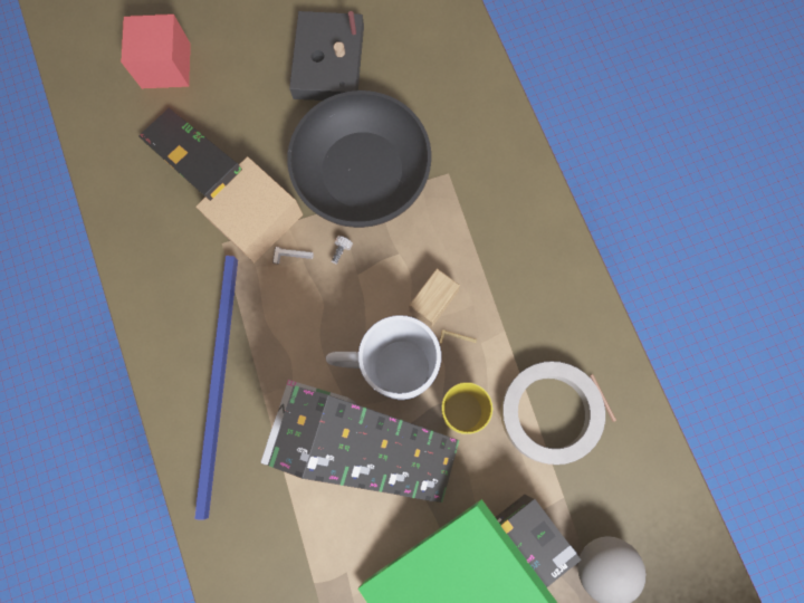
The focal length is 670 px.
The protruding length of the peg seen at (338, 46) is 0.5 in.
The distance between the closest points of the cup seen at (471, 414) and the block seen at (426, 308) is 2.9 in.
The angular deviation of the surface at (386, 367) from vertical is 90°.
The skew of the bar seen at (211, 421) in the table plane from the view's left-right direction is 87°.
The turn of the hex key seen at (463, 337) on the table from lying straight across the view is 16°.
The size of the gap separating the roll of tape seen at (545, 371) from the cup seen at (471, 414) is 0.7 in.
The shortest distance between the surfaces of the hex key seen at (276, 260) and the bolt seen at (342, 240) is 0.9 in.
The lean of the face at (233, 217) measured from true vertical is 90°.
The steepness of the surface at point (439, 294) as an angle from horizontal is 0°.
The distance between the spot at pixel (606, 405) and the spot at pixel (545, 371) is 3.1 in.
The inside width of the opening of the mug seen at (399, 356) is 2.8 in.
